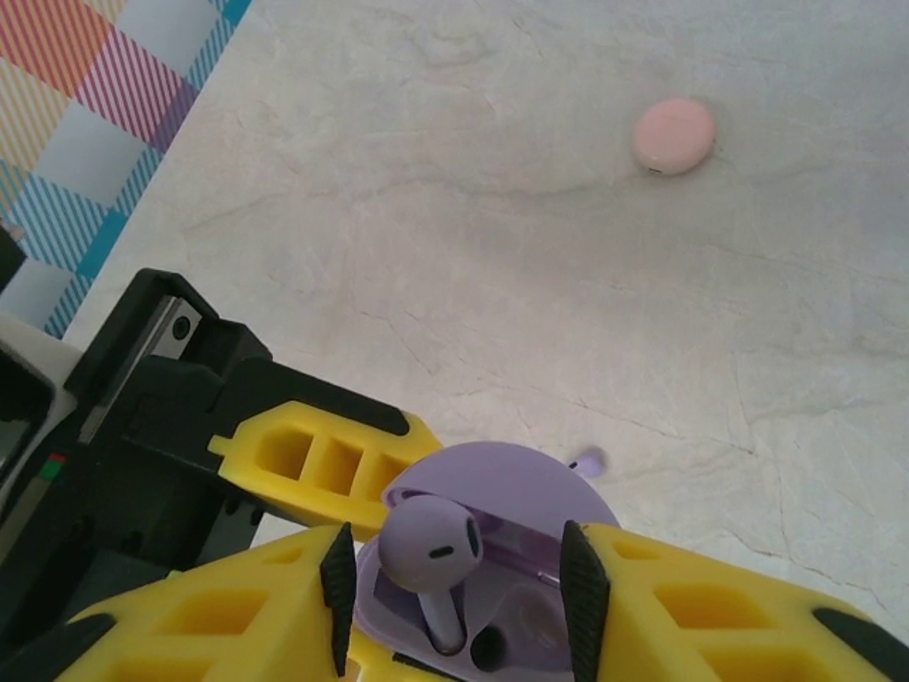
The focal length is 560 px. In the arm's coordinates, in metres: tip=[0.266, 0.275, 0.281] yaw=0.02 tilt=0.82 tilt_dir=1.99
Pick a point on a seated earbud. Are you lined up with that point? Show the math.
Seated earbud: pixel (431, 547)
Going straight down, the gripper lands at: (456, 553)
Offset right in the image ≈ -0.003 m
Offset up in the image ≈ 0.001 m
Image right, in the arm's axes = (cos(yaw), sin(yaw)) = (cos(0.02), sin(0.02)) = (1.000, 0.020)
Image up, in the arm's axes = (-sin(yaw), cos(yaw)) = (-0.020, 1.000)
Move = offset right × image right + offset up × image up = -0.003 × (1.000, 0.020) + 0.001 × (-0.020, 1.000) = (-0.003, 0.001) m
Target = tip + move = (0.266, 0.275) + (-0.003, 0.001) = (0.263, 0.276) m
Distance to move = √((-0.003)² + 0.001²) = 0.003 m
Lined up (within 0.02 m)? 0.003 < 0.02, so yes
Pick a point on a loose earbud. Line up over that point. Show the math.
Loose earbud: pixel (587, 461)
Going straight down, the gripper lands at: (456, 553)
Offset right in the image ≈ -0.023 m, after correcting for the viewing angle (in raw pixels, the point is right of the landing spot)
Offset up in the image ≈ 0.033 m
Image right, in the arm's axes = (cos(yaw), sin(yaw)) = (cos(0.02), sin(0.02)) = (1.000, 0.020)
Image up, in the arm's axes = (-sin(yaw), cos(yaw)) = (-0.020, 1.000)
Move = offset right × image right + offset up × image up = -0.023 × (1.000, 0.020) + 0.033 × (-0.020, 1.000) = (-0.024, 0.033) m
Target = tip + move = (0.266, 0.275) + (-0.024, 0.033) = (0.242, 0.308) m
Distance to move = √((-0.024)² + 0.033²) = 0.041 m
Lined up already (within 0.02 m)? 0.041 ≥ 0.02, so no
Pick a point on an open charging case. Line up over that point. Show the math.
Open charging case: pixel (547, 490)
Going straight down, the gripper lands at: (456, 553)
Offset right in the image ≈ 0.014 m
Offset up in the image ≈ 0.010 m
Image right, in the arm's axes = (cos(yaw), sin(yaw)) = (cos(0.02), sin(0.02)) = (1.000, 0.020)
Image up, in the arm's axes = (-sin(yaw), cos(yaw)) = (-0.020, 1.000)
Move = offset right × image right + offset up × image up = 0.014 × (1.000, 0.020) + 0.010 × (-0.020, 1.000) = (0.014, 0.010) m
Target = tip + move = (0.266, 0.275) + (0.014, 0.010) = (0.280, 0.285) m
Distance to move = √(0.014² + 0.010²) = 0.017 m
Lined up already (within 0.02 m)? 0.017 < 0.02, so yes
